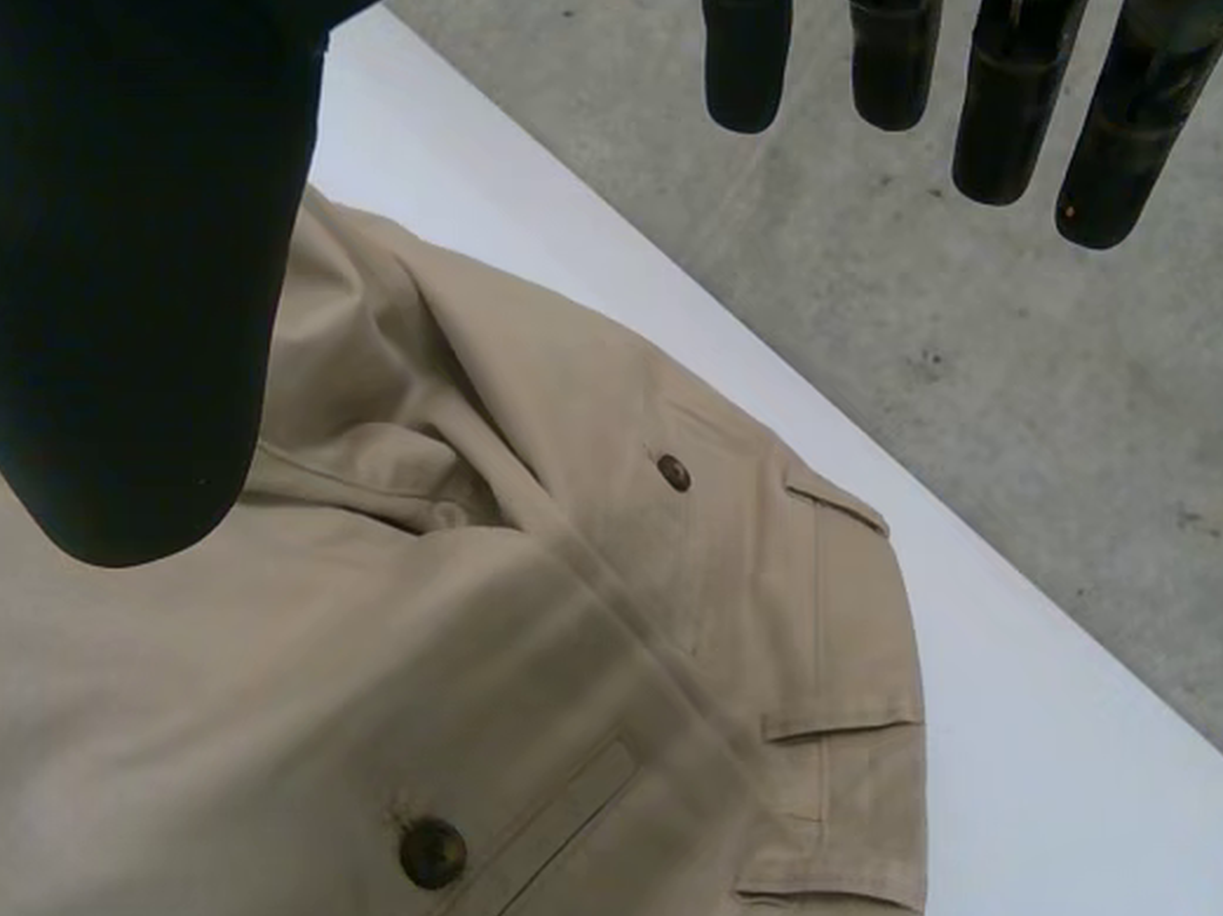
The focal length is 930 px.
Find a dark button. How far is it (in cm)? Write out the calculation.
Pixel: (433, 851)
Edge pixels: (433, 816), (433, 888)
Size in the image = 888 − 816 = 72 px
True size ≈ 1.6 cm
Depth = focal length × true size ÷ size in the image = 930 × 1.6 ÷ 72 = 20.7 cm
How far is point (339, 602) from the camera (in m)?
0.25
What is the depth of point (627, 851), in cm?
25.2
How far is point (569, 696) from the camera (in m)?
0.26
